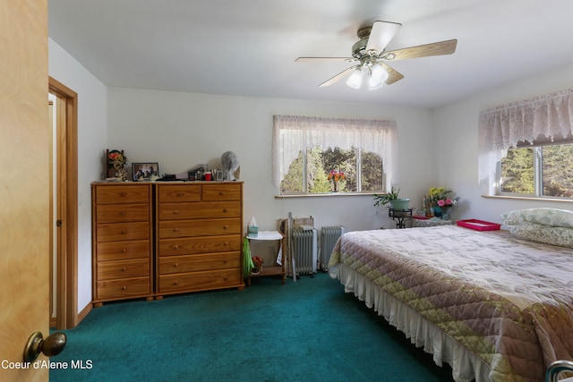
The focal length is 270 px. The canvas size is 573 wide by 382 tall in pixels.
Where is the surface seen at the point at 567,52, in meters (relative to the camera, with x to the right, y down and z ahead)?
(2.51, -1.24, 2.37)

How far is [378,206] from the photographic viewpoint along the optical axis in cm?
408

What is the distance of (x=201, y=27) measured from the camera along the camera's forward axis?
1946 millimetres

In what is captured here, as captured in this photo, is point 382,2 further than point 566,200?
No

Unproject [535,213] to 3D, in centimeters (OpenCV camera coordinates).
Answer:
(236, 21, 251)

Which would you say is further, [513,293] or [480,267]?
[480,267]

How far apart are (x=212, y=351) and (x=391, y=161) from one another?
135 inches

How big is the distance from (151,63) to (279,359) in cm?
280

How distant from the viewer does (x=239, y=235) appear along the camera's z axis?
3.13 m

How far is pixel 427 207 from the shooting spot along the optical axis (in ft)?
13.5

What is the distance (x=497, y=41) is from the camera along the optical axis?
2.18m

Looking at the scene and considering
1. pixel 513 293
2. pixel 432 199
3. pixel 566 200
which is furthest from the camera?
pixel 432 199

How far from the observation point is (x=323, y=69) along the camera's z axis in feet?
8.77

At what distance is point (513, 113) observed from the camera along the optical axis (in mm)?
3086

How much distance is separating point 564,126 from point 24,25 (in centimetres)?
396

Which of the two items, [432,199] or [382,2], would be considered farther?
[432,199]

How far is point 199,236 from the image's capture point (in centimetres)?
300

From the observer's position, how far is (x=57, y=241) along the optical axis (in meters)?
2.37

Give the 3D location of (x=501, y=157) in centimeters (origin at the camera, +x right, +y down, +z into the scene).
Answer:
(270, -42, 333)

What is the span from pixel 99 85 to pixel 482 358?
4037 millimetres

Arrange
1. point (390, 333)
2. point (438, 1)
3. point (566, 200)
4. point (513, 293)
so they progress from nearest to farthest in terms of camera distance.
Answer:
point (513, 293) < point (438, 1) < point (390, 333) < point (566, 200)

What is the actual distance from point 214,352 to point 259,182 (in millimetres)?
2091

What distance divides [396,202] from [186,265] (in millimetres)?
2846
